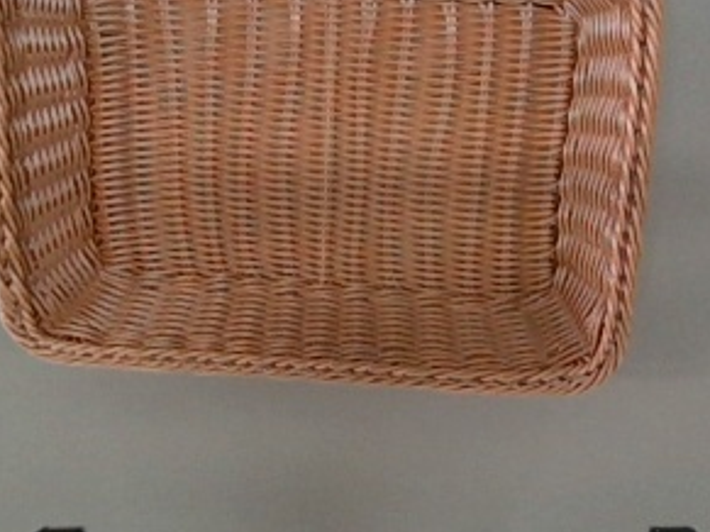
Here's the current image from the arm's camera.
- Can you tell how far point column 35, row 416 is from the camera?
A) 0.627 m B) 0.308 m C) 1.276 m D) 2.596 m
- A)
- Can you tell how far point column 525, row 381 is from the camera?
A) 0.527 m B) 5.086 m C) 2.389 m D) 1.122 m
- A)
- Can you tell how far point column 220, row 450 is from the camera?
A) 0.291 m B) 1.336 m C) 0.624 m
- C)
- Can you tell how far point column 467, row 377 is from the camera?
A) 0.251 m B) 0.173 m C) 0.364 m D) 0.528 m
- D)
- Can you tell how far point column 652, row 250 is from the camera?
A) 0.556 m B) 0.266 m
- A)
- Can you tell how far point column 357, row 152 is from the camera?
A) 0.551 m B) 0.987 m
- A)
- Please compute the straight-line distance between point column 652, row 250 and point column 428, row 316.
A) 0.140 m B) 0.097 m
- A)
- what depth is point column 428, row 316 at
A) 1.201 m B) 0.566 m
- B)
